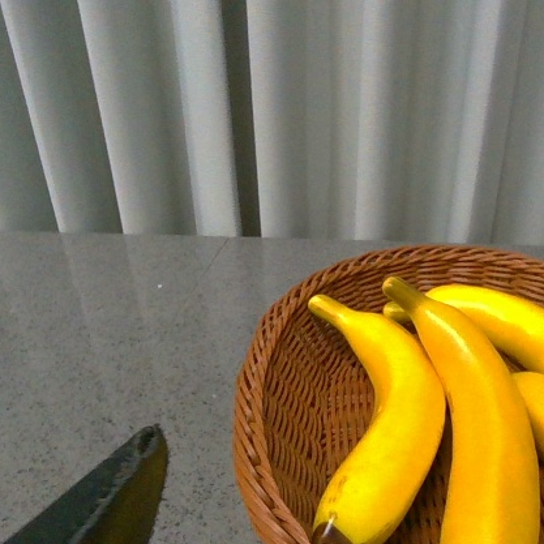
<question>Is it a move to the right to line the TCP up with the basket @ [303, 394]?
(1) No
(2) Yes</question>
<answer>1</answer>
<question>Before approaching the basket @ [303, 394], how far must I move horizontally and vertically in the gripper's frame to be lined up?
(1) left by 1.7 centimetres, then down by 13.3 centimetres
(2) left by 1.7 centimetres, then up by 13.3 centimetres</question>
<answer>1</answer>
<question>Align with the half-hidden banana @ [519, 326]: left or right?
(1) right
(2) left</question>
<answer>1</answer>
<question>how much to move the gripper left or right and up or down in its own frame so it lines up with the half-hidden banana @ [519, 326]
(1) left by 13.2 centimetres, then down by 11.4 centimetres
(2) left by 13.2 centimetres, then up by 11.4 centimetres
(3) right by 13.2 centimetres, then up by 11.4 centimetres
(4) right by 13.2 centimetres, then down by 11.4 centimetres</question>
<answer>4</answer>
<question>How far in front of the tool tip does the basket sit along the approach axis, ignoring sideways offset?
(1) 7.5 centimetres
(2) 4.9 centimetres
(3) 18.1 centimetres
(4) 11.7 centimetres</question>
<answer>3</answer>
